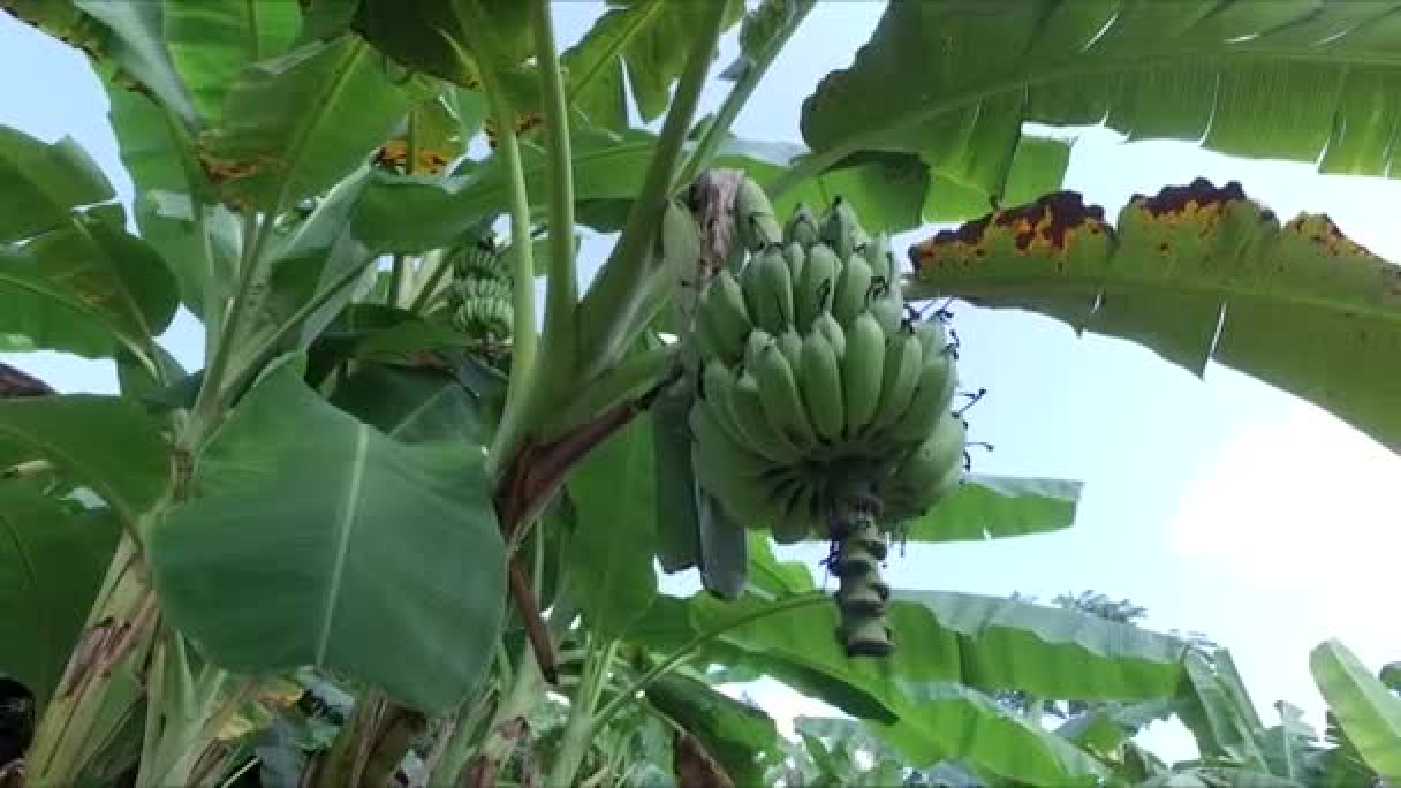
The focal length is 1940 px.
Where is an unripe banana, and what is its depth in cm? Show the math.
Position in the image: (862, 372)
Edges: (853, 436), (867, 312)
Size in the image = sqrt((867 - 853)**2 + (436 - 312)**2) = 125 px
True size ~ 14.1 cm
Distance = focal length * true size / size in the image = 1940 * 14.1 / 125 = 218.8 cm
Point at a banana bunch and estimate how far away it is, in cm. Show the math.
Position in the image: (823, 399)
Edges: (750, 183), (879, 653)
Size in the image = sqrt((879 - 750)**2 + (653 - 183)**2) = 487 px
True size ~ 56.8 cm
Distance = focal length * true size / size in the image = 1940 * 56.8 / 487 = 226.3 cm
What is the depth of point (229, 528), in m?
2.36
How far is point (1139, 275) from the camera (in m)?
2.97
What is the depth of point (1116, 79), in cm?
304.4
